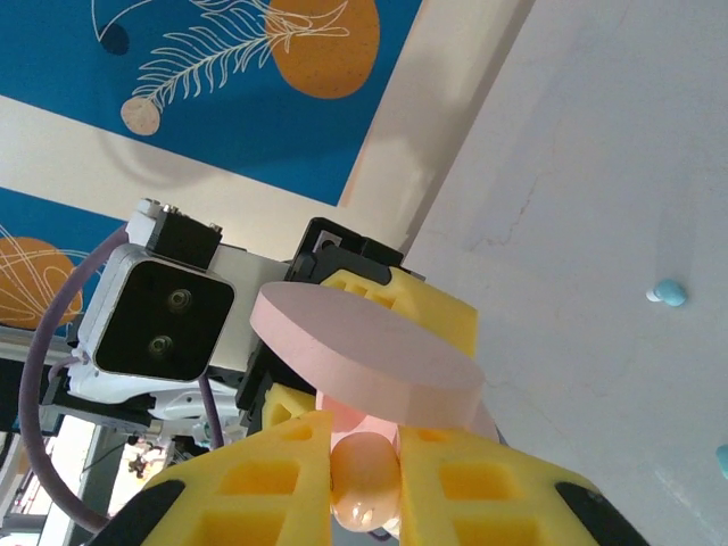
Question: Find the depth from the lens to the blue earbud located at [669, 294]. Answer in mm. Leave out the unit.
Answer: 326

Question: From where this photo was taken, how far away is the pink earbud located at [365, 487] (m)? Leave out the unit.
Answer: 0.083

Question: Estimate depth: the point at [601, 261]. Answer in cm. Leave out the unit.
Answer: 39.8

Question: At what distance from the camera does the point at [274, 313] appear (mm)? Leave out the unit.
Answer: 90

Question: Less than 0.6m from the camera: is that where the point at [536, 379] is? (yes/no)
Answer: yes

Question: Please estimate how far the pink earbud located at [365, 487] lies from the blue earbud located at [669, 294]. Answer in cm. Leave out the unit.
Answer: 33.3

